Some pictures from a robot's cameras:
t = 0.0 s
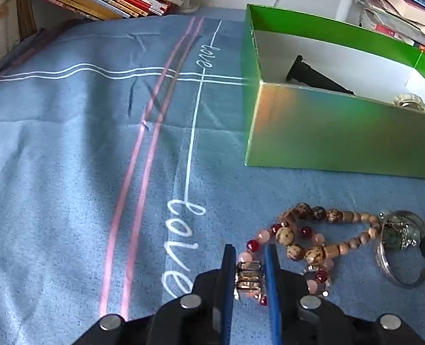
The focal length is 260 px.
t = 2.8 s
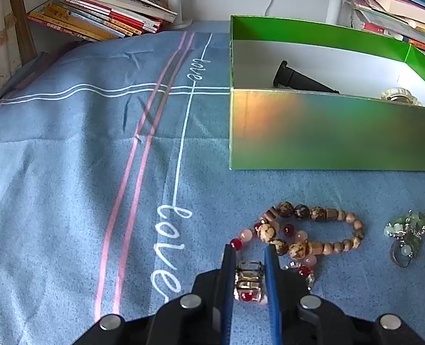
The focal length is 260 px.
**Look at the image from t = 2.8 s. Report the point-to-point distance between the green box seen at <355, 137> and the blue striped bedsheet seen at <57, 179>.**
About 260 mm apart.

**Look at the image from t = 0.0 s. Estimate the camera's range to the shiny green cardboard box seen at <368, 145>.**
I'd say 172 mm.

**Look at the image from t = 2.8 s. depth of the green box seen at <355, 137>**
Around 175 mm.

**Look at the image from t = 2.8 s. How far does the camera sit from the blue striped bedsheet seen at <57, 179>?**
About 217 mm from the camera.

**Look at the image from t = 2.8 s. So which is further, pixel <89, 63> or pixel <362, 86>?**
Pixel <89, 63> is further away.

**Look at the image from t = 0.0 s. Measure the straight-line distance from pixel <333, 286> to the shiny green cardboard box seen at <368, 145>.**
Roughly 107 mm in a straight line.

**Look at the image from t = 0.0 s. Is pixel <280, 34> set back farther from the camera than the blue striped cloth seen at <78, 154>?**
yes

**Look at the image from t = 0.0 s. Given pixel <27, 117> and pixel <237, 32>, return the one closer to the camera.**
Pixel <27, 117> sits closer.

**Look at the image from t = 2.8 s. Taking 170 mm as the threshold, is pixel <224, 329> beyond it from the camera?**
no

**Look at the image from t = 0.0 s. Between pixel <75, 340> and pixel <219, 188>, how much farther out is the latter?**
The gap is 73 mm.

